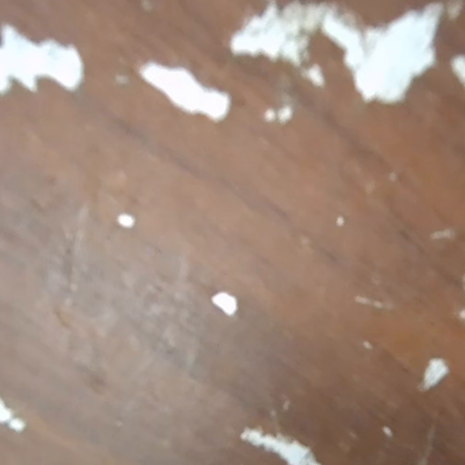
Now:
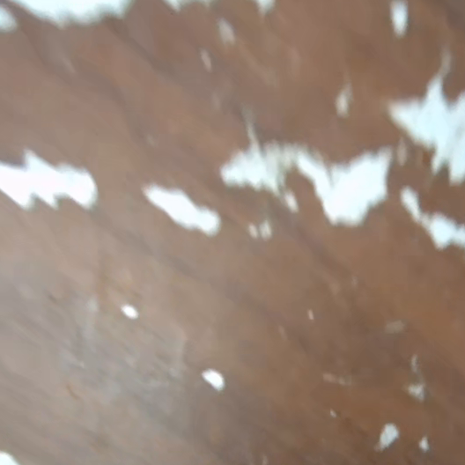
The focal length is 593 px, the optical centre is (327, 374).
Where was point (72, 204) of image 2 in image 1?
[56, 88]
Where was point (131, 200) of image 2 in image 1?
[124, 80]
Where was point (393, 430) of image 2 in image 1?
[440, 365]
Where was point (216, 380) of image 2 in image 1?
[228, 304]
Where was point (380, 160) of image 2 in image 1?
[426, 17]
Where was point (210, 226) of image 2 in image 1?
[219, 111]
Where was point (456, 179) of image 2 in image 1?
out of view
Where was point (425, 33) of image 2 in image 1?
out of view
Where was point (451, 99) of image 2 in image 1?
out of view
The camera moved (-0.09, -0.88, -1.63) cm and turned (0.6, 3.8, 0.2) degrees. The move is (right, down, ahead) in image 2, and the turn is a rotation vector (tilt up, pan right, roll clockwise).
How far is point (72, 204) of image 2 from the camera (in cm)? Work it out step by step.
Same point in image 1: (56, 88)
Lens distortion: small, but non-square pixels can throw off triangulation
Estimated depth ~ 8.8 cm
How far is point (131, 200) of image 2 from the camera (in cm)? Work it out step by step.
Same point in image 1: (124, 80)
Lens distortion: small, but non-square pixels can throw off triangulation
Estimated depth ~ 8.8 cm
